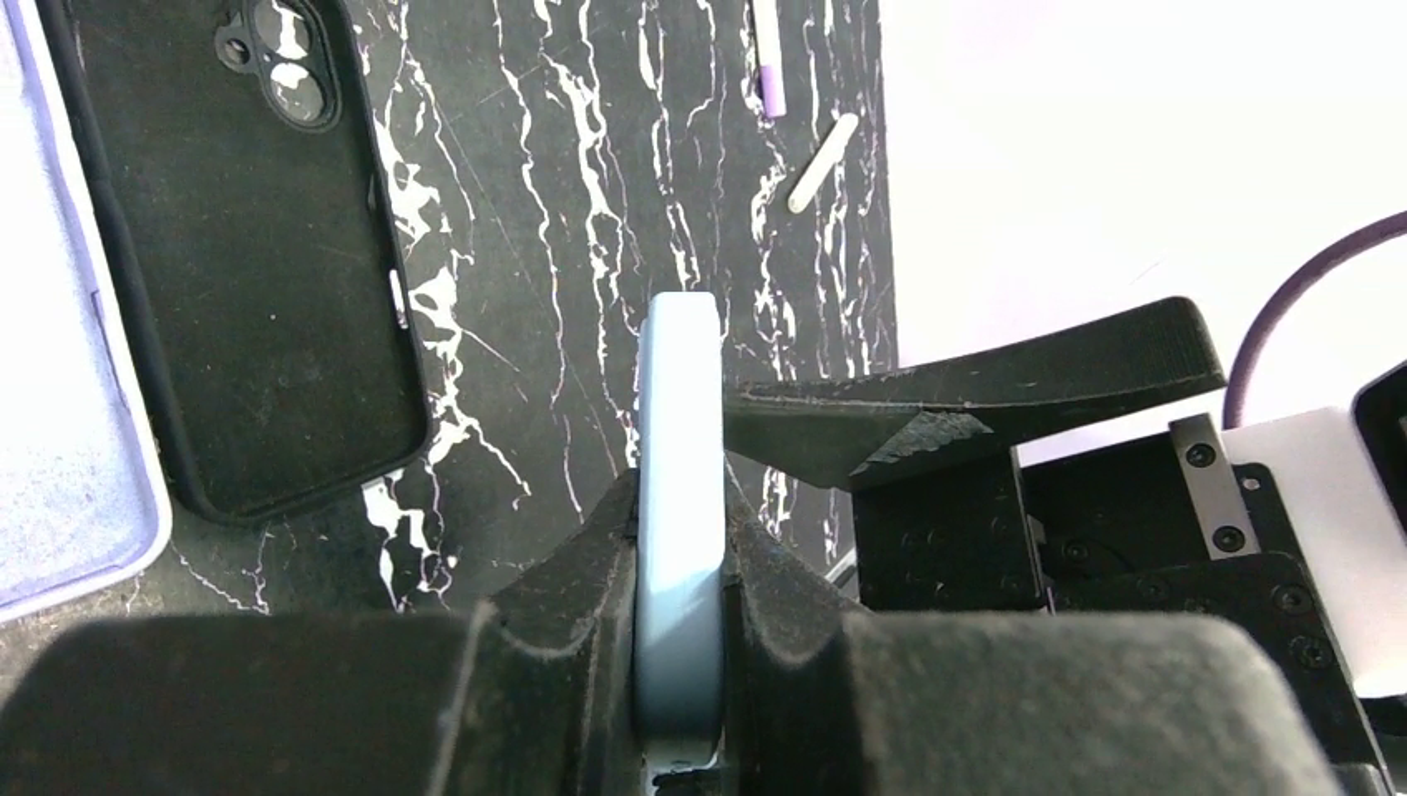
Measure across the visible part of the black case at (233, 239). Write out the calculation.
True span: about 7.8 cm
Edges: (113, 272), (387, 197)
Span in the image = sqrt((387 - 113)^2 + (272 - 197)^2) = 284 px
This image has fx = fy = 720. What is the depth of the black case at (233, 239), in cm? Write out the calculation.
Distance from the camera = focal length * true span / span in the image = 720 * 7.8 / 284 = 19.8 cm
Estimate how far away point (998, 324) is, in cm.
65.6
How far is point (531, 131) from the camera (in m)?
0.29
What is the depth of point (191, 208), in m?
0.19
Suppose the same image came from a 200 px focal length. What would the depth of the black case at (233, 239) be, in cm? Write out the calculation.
Distance from the camera = focal length * true span / span in the image = 200 * 7.8 / 284 = 5.5 cm
